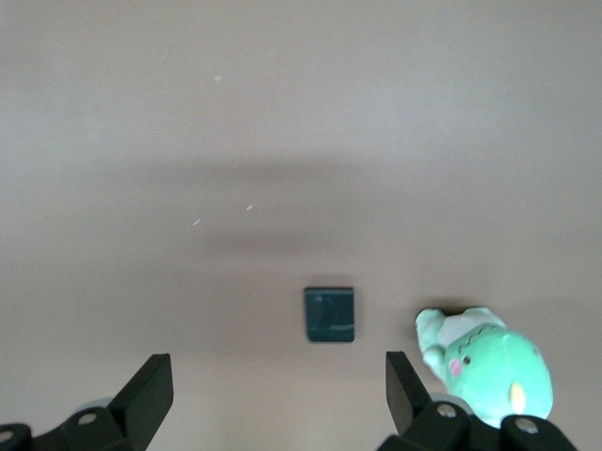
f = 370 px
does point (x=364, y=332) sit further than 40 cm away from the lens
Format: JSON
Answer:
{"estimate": true}
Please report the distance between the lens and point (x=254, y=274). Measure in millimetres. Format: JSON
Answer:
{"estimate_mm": 542}
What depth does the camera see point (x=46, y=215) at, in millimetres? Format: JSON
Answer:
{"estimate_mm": 556}
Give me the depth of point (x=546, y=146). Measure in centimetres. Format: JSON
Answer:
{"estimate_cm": 45.7}
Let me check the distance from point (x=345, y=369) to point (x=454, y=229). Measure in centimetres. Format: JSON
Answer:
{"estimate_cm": 26.8}
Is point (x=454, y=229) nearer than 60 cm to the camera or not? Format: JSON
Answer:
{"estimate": true}
